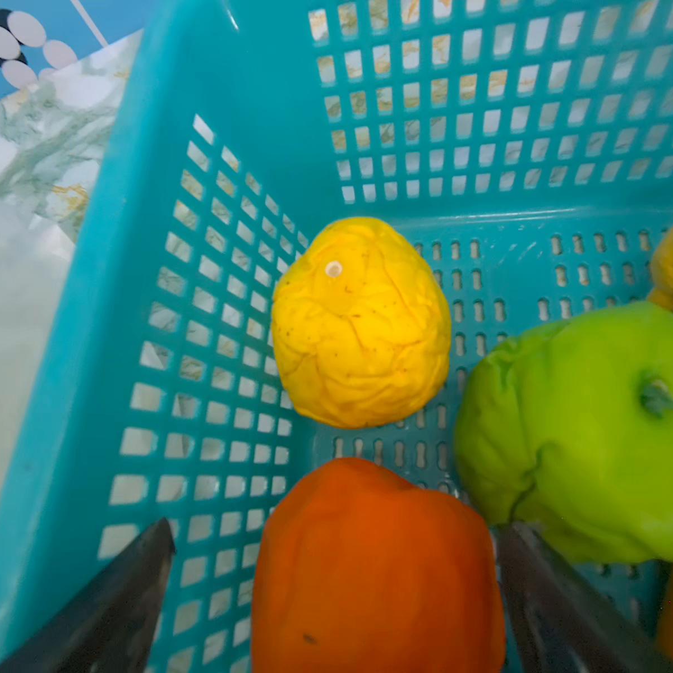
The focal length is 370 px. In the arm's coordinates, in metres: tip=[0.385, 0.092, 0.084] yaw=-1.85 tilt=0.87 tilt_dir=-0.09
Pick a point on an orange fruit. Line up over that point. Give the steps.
Orange fruit: at (376, 571)
Where the gripper would land: (328, 539)
Error right in the picture ≈ 0.012 m
Error up in the picture ≈ -0.005 m
Picture right, in the arm's axes = (cos(yaw), sin(yaw)) = (cos(-1.85), sin(-1.85)) = (-0.276, -0.961)
Picture up, in the arm's axes = (-sin(yaw), cos(yaw)) = (0.961, -0.276)
Move = error right × picture right + error up × picture up = 0.012 × (-0.276, -0.961) + (-0.005) × (0.961, -0.276) = (-0.008, -0.010) m
New position = tip + move = (0.385, 0.092) + (-0.008, -0.010) = (0.377, 0.082) m
Length of the move = √((-0.008)² + (-0.010)²) = 0.013 m
Already lined up (within 0.02 m)? 0.013 < 0.02, so yes
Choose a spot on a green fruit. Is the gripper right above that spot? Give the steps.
Green fruit: at (603, 431)
Where the gripper would land: (328, 539)
Error right in the picture ≈ 0.066 m
Error up in the picture ≈ 0.023 m
Picture right, in the arm's axes = (cos(yaw), sin(yaw)) = (cos(-1.85), sin(-1.85)) = (-0.276, -0.961)
Picture up, in the arm's axes = (-sin(yaw), cos(yaw)) = (0.961, -0.276)
Move = error right × picture right + error up × picture up = 0.066 × (-0.276, -0.961) + 0.023 × (0.961, -0.276) = (0.004, -0.070) m
New position = tip + move = (0.385, 0.092) + (0.004, -0.070) = (0.389, 0.022) m
Length of the move = √(0.004² + (-0.070)²) = 0.070 m
Lined up (within 0.02 m)? 0.070 ≥ 0.02, so no
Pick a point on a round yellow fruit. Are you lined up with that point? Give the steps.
Round yellow fruit: at (359, 320)
Where the gripper would land: (328, 539)
Error right in the picture ≈ 0.010 m
Error up in the picture ≈ 0.056 m
Picture right, in the arm's axes = (cos(yaw), sin(yaw)) = (cos(-1.85), sin(-1.85)) = (-0.276, -0.961)
Picture up, in the arm's axes = (-sin(yaw), cos(yaw)) = (0.961, -0.276)
Move = error right × picture right + error up × picture up = 0.010 × (-0.276, -0.961) + 0.056 × (0.961, -0.276) = (0.051, -0.025) m
New position = tip + move = (0.385, 0.092) + (0.051, -0.025) = (0.436, 0.067) m
Length of the move = √(0.051² + (-0.025)²) = 0.057 m
Lined up (within 0.02 m)? 0.057 ≥ 0.02, so no
